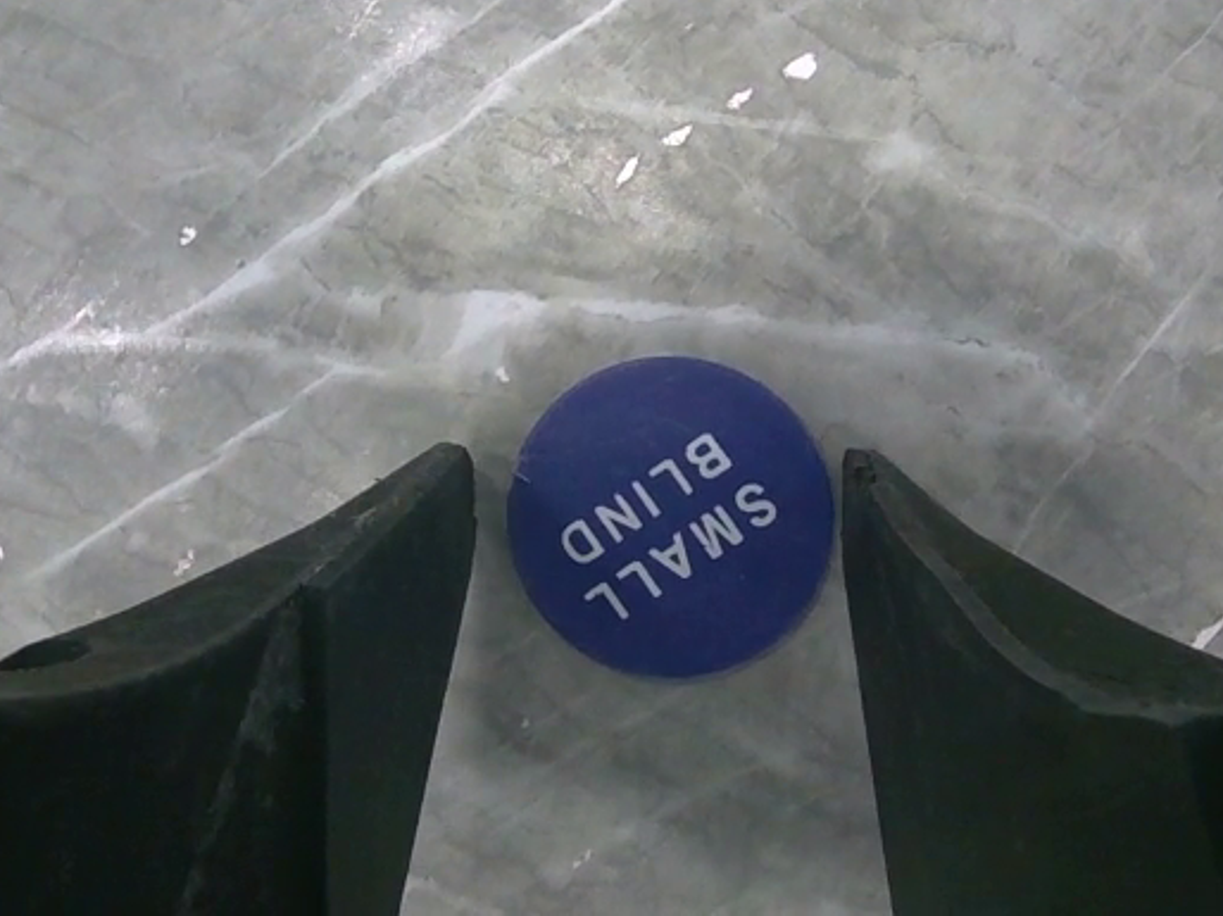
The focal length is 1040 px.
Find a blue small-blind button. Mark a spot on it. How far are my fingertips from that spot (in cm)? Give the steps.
Where the fingertips would meet: at (652, 470), depth ≈ 14.9 cm
Blue small-blind button: at (669, 517), depth ≈ 15.0 cm
Ahead = object depth - fingertip depth = 15.0 - 14.9 = 0.1 cm
Right of the fingertips ≈ 0.3 cm
Down from the fingertips ≈ 0.7 cm
Distance = √(ahead² + right² + down²) = √(0.1² + 0.3² + 0.7²) = 0.8 cm
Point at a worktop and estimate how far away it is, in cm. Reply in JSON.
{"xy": [381, 60], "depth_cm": 15.3}
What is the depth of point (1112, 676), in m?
0.07
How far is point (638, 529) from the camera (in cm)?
15.0
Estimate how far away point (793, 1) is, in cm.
15.0
